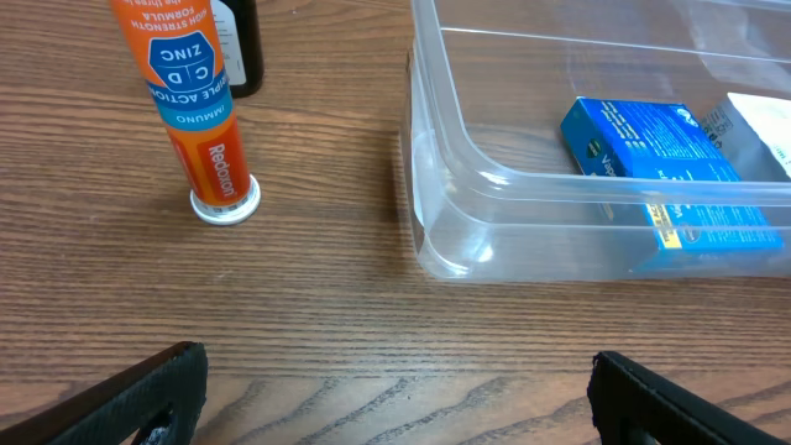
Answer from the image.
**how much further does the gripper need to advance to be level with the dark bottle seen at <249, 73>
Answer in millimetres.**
183 millimetres.

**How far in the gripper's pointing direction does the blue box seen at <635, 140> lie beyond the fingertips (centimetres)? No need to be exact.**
16 centimetres.

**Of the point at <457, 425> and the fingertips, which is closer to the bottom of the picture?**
The point at <457, 425>.

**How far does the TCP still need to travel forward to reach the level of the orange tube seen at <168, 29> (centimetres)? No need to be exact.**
6 centimetres.

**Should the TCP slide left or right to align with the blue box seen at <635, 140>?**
Right.

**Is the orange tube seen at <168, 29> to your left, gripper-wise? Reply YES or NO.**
YES.

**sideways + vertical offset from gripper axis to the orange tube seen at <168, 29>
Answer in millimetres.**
Left by 67 millimetres, up by 72 millimetres.

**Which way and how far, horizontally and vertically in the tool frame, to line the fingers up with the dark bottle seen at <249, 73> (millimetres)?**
Left by 88 millimetres, up by 48 millimetres.

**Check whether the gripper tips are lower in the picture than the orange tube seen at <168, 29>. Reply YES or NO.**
YES.

